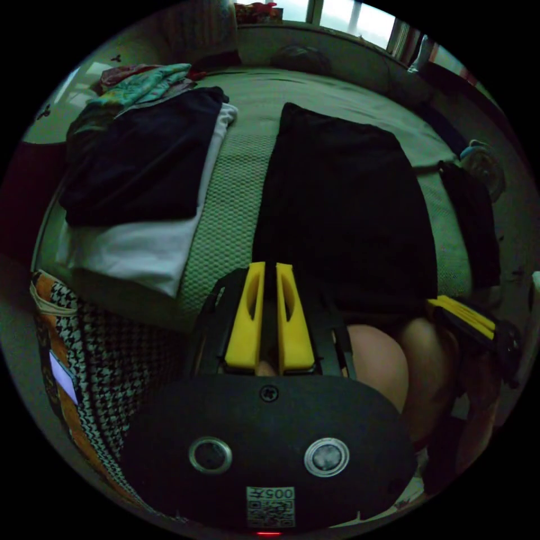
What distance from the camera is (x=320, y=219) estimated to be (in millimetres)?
265

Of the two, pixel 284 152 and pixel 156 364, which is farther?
pixel 156 364

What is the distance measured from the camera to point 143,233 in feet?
0.74

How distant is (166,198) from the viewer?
226mm

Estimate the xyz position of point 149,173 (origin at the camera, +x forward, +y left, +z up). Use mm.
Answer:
(208, 234, 193)

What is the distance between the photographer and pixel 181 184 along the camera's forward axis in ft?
0.77

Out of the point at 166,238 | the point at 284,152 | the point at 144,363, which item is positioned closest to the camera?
the point at 166,238

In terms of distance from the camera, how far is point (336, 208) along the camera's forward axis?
0.880ft

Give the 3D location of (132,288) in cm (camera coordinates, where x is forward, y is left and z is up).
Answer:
(23.8, 27.8, -2.8)

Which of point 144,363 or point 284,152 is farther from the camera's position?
point 144,363

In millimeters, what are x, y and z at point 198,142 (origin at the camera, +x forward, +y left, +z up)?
(229, 150, 265)

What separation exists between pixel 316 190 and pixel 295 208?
2.43 inches

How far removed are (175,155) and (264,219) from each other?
223 mm

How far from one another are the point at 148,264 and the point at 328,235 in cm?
31.5

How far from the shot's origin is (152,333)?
52.1 centimetres

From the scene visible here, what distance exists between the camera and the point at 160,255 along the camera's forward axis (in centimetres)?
22.8

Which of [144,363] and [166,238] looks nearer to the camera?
[166,238]

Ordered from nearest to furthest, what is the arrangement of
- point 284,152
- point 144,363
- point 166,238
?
point 166,238 < point 284,152 < point 144,363

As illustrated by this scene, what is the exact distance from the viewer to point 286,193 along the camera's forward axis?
272 millimetres

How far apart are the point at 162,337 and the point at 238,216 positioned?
66.8 cm

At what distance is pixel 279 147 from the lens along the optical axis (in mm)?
286

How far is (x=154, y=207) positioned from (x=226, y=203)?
13.6cm

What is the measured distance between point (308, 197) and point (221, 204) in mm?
163
